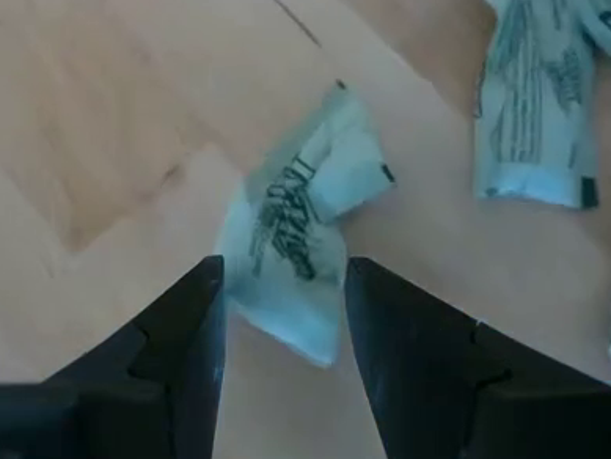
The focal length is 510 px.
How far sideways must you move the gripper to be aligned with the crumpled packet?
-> Right: 0.002 metres
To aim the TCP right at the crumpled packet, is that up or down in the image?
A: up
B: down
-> A
